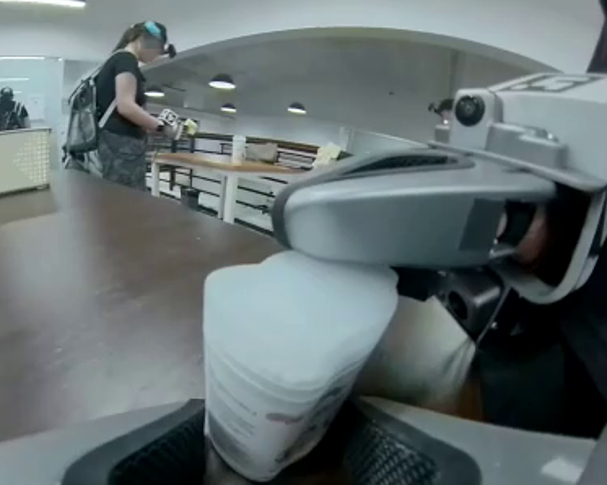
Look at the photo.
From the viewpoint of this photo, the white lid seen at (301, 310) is 0.064 m away.
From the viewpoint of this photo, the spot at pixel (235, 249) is 0.289 m away.
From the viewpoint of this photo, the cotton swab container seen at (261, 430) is 0.064 m away.
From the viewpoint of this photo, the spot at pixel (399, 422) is 0.074 m away.
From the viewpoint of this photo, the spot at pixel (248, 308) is 0.073 m away.
